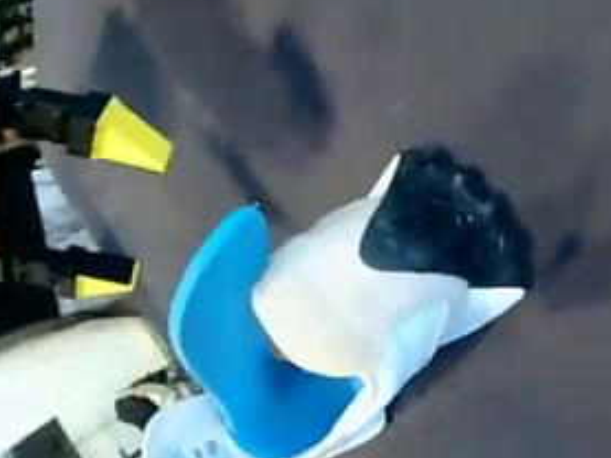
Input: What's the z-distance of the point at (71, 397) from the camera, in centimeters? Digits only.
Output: 260.3
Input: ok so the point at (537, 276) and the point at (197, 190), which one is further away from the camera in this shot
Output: point at (197, 190)
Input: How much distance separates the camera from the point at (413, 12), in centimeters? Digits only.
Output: 20.7
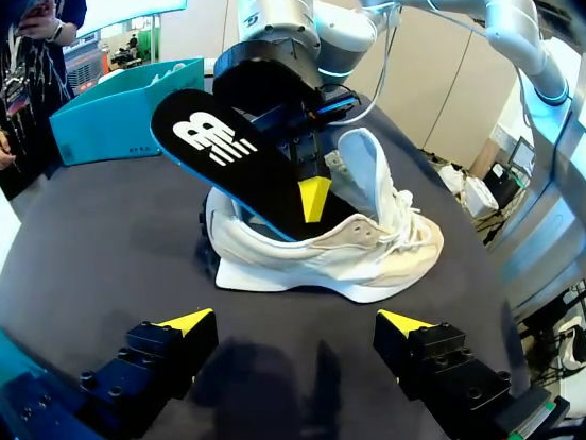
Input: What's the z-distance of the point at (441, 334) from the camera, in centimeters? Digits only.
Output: 5.9
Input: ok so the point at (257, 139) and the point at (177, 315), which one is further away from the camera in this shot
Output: point at (177, 315)
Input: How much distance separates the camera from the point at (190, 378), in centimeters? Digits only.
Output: 6.7
